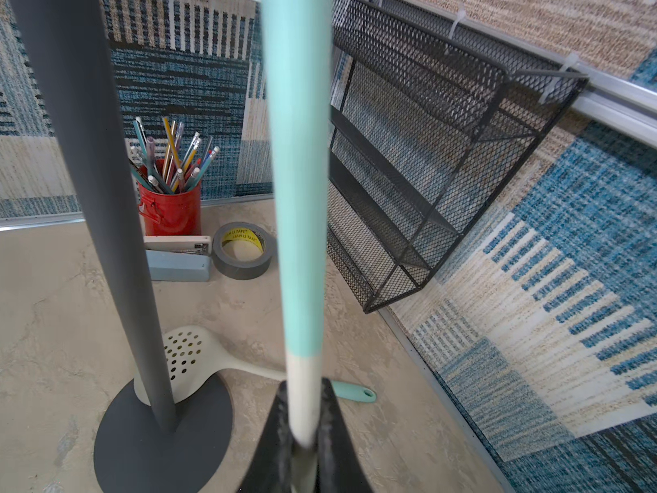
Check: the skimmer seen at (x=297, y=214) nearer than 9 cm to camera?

yes

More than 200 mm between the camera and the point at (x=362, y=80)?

yes

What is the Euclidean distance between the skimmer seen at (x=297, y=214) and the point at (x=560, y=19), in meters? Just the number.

0.399

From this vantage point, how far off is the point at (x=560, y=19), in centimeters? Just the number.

29.8

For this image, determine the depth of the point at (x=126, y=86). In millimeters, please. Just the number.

418

